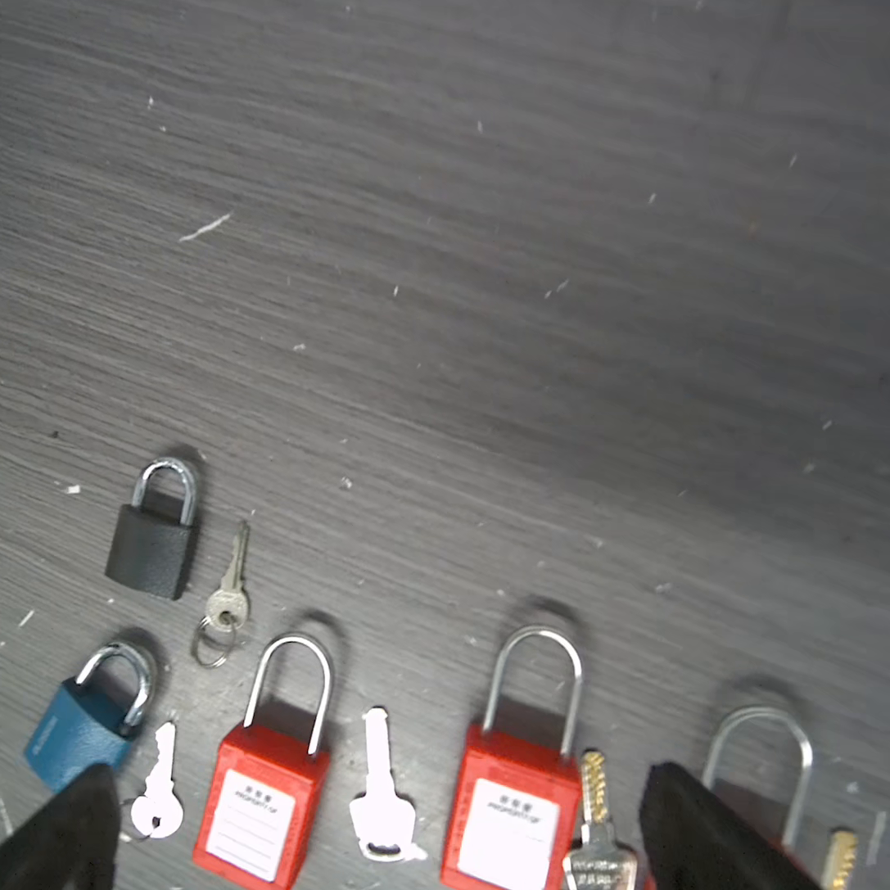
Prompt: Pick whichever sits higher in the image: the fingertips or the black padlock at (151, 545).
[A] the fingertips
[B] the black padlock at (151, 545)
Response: B

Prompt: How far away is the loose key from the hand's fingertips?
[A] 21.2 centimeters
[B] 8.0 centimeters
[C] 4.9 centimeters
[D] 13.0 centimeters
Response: D

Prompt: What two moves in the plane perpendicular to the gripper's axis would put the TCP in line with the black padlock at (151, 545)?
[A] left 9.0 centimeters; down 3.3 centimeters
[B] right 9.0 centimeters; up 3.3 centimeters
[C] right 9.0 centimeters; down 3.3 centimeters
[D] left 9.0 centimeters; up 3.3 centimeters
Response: A

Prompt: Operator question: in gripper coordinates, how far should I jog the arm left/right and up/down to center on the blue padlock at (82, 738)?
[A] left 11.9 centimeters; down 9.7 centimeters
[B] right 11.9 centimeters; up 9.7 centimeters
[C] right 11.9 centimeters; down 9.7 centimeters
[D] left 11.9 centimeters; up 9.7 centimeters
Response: A

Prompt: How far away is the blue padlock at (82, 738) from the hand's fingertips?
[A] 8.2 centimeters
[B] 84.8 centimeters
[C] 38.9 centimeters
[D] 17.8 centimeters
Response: D

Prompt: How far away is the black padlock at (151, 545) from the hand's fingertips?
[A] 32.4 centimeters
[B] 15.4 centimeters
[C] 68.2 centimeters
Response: B

